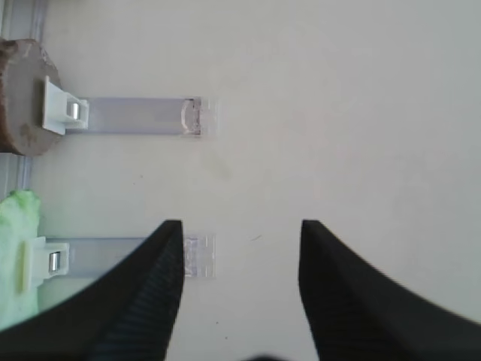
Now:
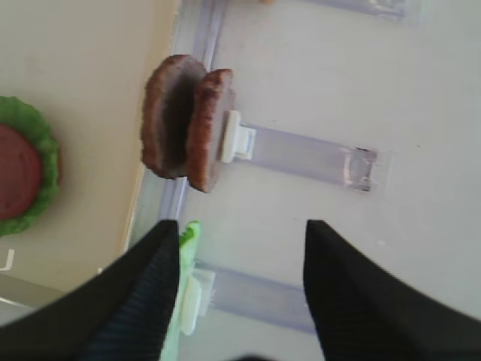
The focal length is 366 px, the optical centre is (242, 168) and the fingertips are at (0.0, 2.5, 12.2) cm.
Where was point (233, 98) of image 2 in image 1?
[54, 71]
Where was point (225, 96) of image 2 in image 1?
[29, 62]
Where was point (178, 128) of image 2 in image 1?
out of view
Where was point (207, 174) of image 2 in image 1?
[10, 130]
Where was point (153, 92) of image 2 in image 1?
out of view
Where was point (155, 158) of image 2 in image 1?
out of view
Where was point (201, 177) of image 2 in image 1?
[6, 133]
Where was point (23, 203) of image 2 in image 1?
out of view
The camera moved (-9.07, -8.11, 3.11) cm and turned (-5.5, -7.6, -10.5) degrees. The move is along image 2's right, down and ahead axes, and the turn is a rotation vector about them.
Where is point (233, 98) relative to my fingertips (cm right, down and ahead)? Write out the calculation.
In image 1: (54, 71)
Lens distortion: small
Corrected for the turn = (54, 71) rotated by (5.5, 7.6, 10.5) degrees = (129, 11)
Disparity in x = 129 - 233 = -104 px
Pixels from centre = 129 - 242 = -113 px
Depth = (focal length * move right - pixels from centre * move ahead) / disparity = (366 * (-9.07) - (-113) * 3.11) / (-104) = (-3319.62 - (-351.43)) / (-104) = -2968.19 / (-104) = 28.5 cm
Right of the camera = (x - centre x) * depth / focal length = (233 - 242) * 28.5 / 366 = -0.7 cm
Down from the camera = (y - centre y) * depth / focal length = (98 - 168) * 28.5 / 366 = -5.5 cm
Offset = (right, down, depth) - fingertips = (-0.7, -5.5, 28.5) - (0.0, 2.5, 12.2) = (-0.7, -8.0, 16.3) cm
Between the fingers? no
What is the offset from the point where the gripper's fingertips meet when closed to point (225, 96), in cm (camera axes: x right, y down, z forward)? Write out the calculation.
In image 1: (29, 62)
Lens distortion: small
Corrected for the turn = (29, 62) rotated by (5.5, 7.6, 10.5) degrees = (108, -2)
Disparity in x = 108 - 225 = -117 px
Pixels from centre = 108 - 242 = -134 px
Depth = (focal length * move right - pixels from centre * move ahead) / disparity = (366 * (-9.07) - (-134) * 3.11) / (-117) = (-3319.62 - (-416.74)) / (-117) = -2902.88 / (-117) = 24.8 cm
Right of the camera = (x - centre x) * depth / focal length = (225 - 242) * 24.8 / 366 = -1.2 cm
Down from the camera = (y - centre y) * depth / focal length = (96 - 168) * 24.8 / 366 = -4.9 cm
Offset = (right, down, depth) - fingertips = (-1.2, -4.9, 24.8) - (0.0, 2.5, 12.2) = (-1.2, -7.4, 12.6) cm
Between the fingers? no
